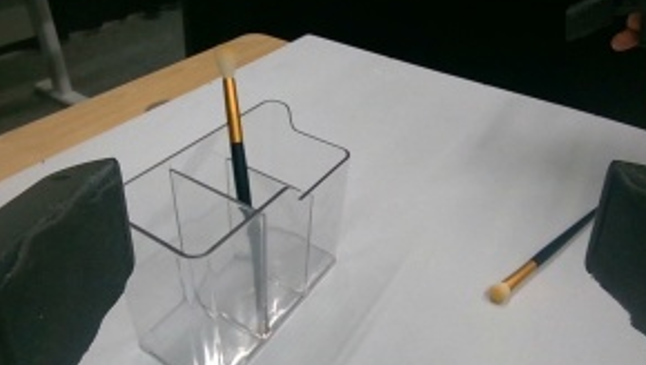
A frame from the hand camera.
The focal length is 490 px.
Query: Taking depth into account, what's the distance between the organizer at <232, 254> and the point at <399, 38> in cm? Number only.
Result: 106.4
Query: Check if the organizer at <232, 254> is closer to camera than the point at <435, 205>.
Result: Yes.
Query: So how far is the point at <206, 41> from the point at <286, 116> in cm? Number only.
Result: 132.0
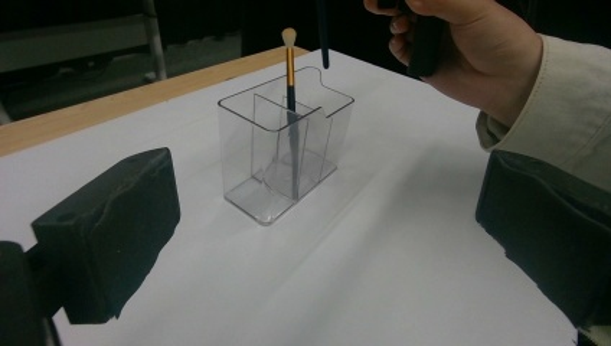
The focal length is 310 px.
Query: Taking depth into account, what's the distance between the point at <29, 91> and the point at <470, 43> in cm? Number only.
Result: 216.1
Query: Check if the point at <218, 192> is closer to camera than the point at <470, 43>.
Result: No.
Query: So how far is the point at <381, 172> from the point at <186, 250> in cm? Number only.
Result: 22.9
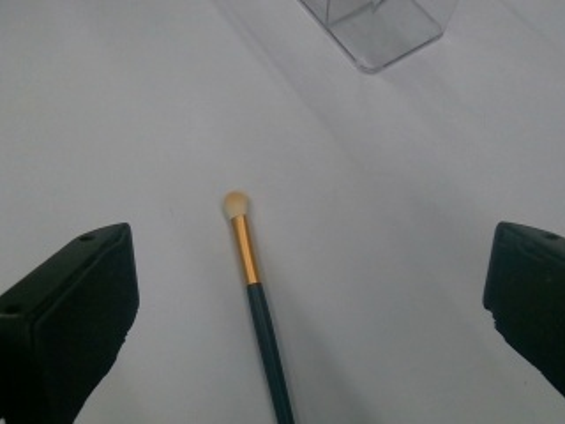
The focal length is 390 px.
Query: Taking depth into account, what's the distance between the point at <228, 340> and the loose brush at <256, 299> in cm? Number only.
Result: 2.3
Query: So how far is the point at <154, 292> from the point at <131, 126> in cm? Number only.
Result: 9.6
